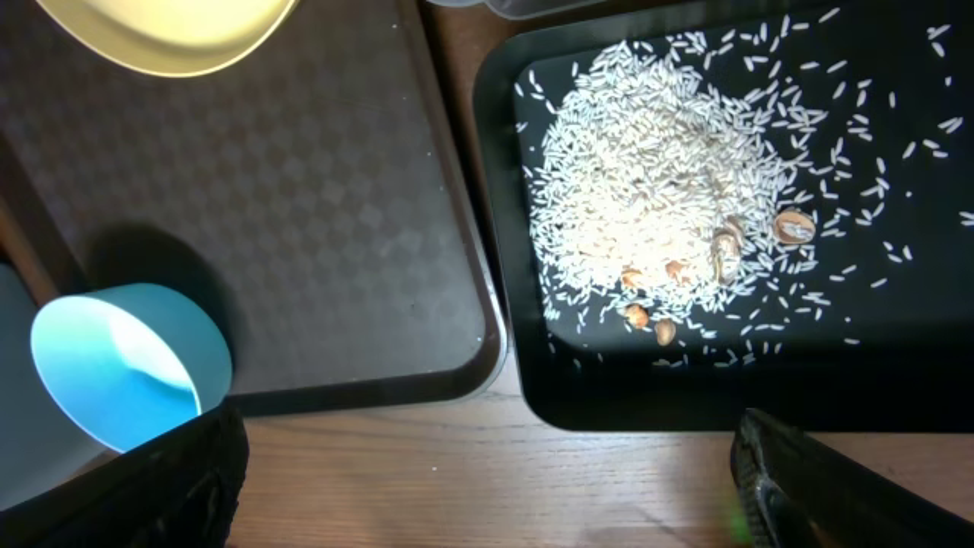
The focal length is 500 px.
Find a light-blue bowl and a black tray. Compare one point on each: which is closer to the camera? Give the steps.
Light-blue bowl: pixel (130, 350), depth ≈ 35.0 cm
Black tray: pixel (888, 385), depth ≈ 23.6 cm
Compare the depths: 23.6 < 35.0
Closer: black tray
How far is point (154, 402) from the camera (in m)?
0.352
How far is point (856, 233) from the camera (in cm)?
22.2
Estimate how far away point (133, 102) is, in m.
0.278
